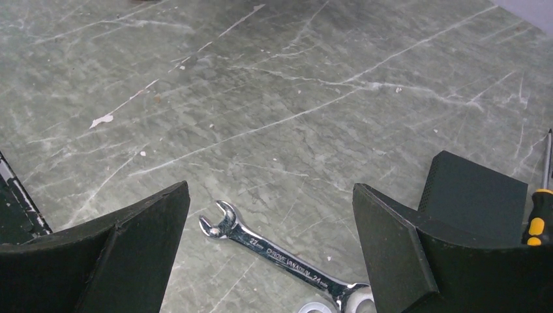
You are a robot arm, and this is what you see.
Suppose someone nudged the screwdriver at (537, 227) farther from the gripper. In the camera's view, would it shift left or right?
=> right
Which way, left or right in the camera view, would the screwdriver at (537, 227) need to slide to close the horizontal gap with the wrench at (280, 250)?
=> left
